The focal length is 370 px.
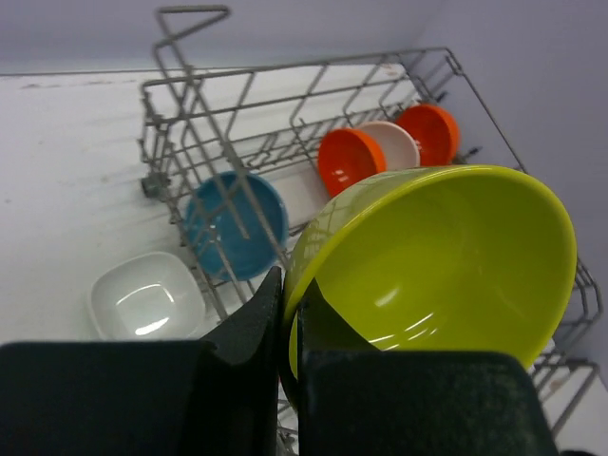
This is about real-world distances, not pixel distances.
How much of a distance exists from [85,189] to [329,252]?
43.2 centimetres

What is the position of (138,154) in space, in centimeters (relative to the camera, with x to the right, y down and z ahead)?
(-22.4, -10.0, 48.0)

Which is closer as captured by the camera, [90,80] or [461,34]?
[90,80]

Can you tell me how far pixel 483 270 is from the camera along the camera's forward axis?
166 millimetres

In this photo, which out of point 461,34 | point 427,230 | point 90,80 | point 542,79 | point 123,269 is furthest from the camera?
point 461,34

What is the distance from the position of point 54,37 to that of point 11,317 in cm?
33.2

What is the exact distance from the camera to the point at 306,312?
3.85 inches

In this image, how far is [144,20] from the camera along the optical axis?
1.552 ft

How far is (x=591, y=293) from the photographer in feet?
2.154

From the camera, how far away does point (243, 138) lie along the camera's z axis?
1.764 ft

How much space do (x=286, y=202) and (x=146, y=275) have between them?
21.5 centimetres

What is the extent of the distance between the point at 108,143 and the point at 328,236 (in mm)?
459

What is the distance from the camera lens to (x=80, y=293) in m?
0.396

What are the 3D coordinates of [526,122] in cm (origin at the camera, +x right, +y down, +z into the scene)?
(39.9, -20.1, 67.5)

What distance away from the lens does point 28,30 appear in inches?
16.77

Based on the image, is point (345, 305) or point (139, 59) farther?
point (139, 59)

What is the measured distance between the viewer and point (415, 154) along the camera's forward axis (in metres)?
0.514

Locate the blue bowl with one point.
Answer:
(232, 225)
